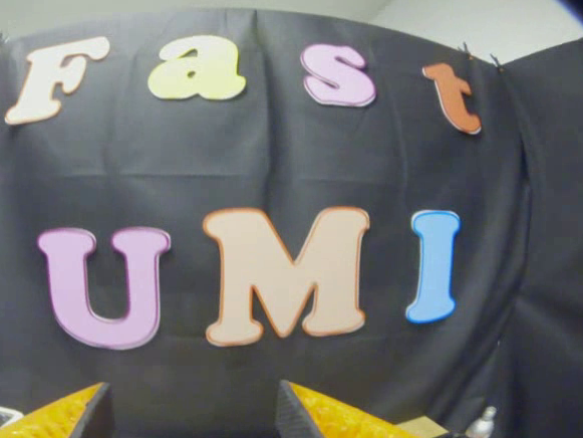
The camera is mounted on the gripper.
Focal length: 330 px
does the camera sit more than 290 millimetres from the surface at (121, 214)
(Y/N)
Y
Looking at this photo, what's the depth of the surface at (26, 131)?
About 60.5 centimetres
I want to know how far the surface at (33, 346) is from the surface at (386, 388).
About 87.7 centimetres
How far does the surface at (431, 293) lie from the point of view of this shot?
About 76.2 centimetres
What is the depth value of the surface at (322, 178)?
About 73.2 centimetres
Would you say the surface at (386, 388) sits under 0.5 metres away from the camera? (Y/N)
N
